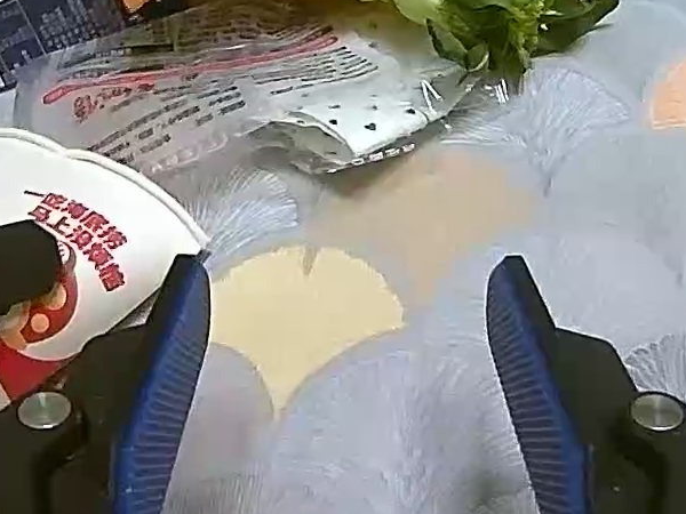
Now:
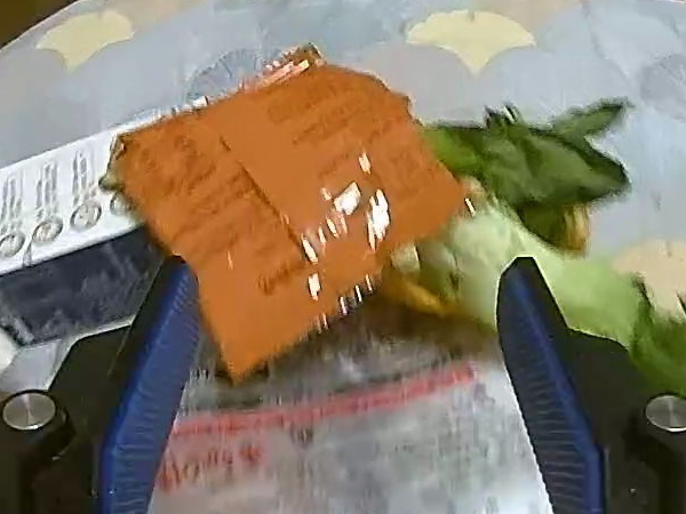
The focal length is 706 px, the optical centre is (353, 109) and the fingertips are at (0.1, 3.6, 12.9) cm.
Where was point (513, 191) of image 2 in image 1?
out of view
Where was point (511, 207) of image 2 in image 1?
out of view
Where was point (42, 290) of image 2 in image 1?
[11, 28]
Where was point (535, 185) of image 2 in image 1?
out of view
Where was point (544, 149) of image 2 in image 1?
out of view
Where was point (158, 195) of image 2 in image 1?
out of view
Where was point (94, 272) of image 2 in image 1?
[51, 8]
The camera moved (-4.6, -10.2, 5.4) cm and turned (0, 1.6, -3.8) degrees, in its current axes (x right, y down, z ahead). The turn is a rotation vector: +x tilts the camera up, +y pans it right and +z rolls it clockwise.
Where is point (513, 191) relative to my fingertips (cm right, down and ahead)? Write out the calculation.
Match in image 1: out of view, so can't triangulate
Depth by eye ~ 19.0 cm
Right of the camera = (x - centre x) * depth / focal length = (513 - 353) * 19.0 / 706 = 4.3 cm
Down from the camera = (y - centre y) * depth / focal length = (191 - 109) * 19.0 / 706 = 2.2 cm
From the fingertips = (right, down, depth) - fingertips = (4.3, 2.2, 19.0) - (0.1, 3.6, 12.9) = (4.2, -1.4, 6.1) cm
Between the fingers? no
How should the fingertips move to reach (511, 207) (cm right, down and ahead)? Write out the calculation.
Match in image 1: out of view, so can't triangulate
Depth by eye ~ 18.7 cm
Right of the camera = (x - centre x) * depth / focal length = (511 - 353) * 18.7 / 706 = 4.2 cm
Down from the camera = (y - centre y) * depth / focal length = (207 - 109) * 18.7 / 706 = 2.6 cm
From the fingertips = (right, down, depth) - fingertips = (4.2, 2.6, 18.7) - (0.1, 3.6, 12.9) = (4.1, -1.0, 5.8) cm
Between the fingers? no
